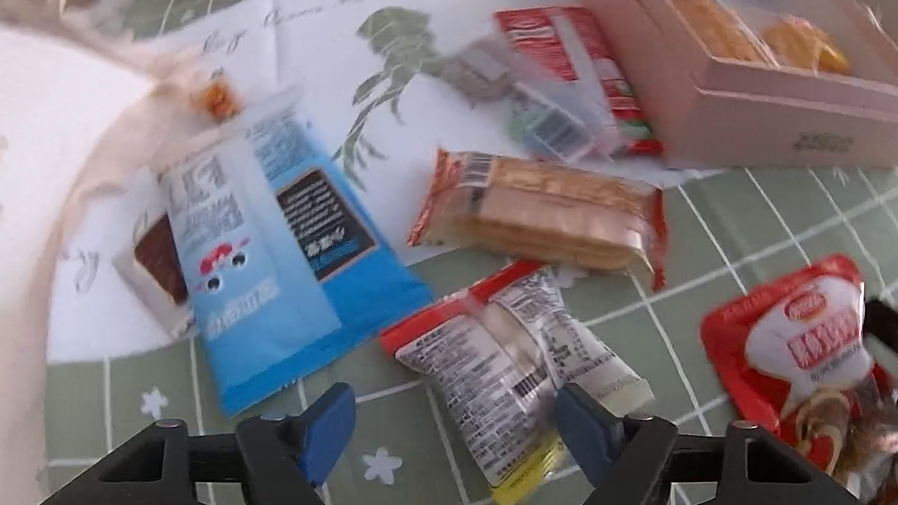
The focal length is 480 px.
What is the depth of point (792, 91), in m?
0.168
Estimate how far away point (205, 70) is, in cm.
26.5
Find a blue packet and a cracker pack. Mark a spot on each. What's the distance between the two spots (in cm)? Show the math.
Blue packet: pixel (277, 266), depth ≈ 18.6 cm
Cracker pack: pixel (547, 215), depth ≈ 18.4 cm
Gap in the image plane ≈ 11.0 cm
Depth gap = 18.6 - 18.4 = 0.2 cm
Distance = √(gap in the image plane² + depth gap²) = √(11.0² + 0.2²) = 11.0 cm
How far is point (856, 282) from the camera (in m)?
0.163
